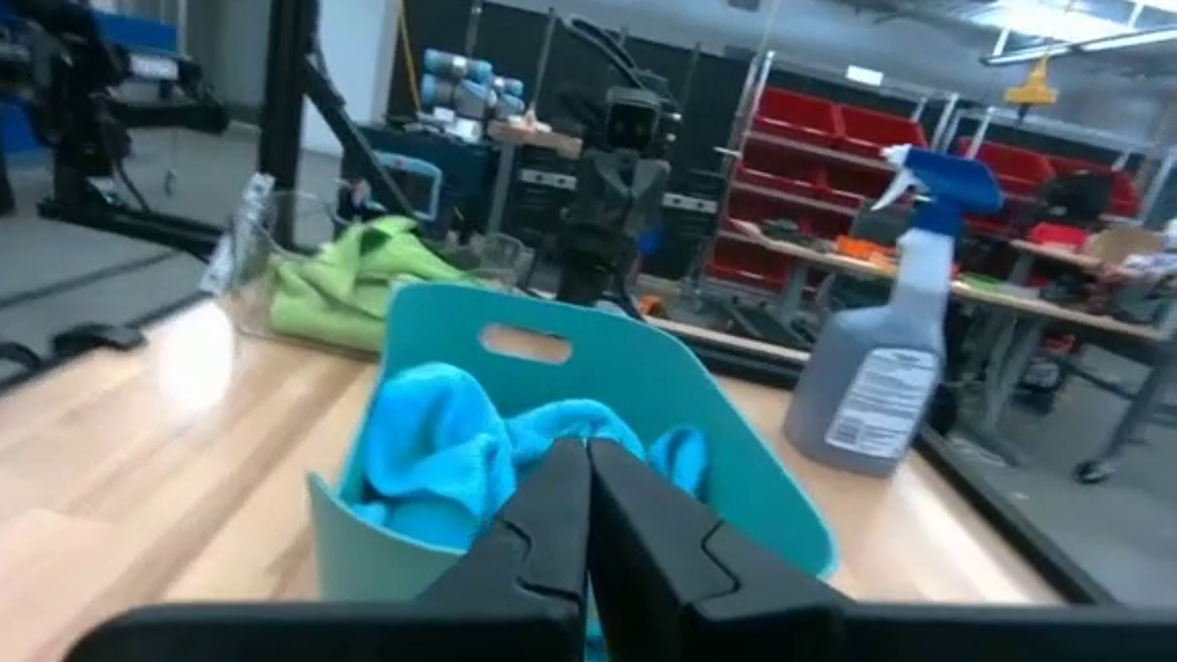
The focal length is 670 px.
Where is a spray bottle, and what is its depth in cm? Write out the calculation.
Pixel: (874, 369)
Edge pixels: (838, 466), (951, 156)
Apparent size = √((951 - 838)² + (466 - 156)²) = 330 px
Actual size ≈ 26.7 cm
Distance from the camera = focal length × actual size / apparent size = 670 × 26.7 / 330 = 54.2 cm
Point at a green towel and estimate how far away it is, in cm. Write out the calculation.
Pixel: (337, 285)
Edge pixels: (271, 327), (438, 257)
Apparent size = √((438 - 271)² + (327 - 257)²) = 181 px
Actual size ≈ 16.0 cm
Distance from the camera = focal length × actual size / apparent size = 670 × 16.0 / 181 = 59.2 cm
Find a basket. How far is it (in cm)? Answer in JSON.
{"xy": [372, 564], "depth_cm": 19.6}
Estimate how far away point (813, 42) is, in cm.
379.0
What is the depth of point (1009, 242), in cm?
333.1
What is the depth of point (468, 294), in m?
0.43
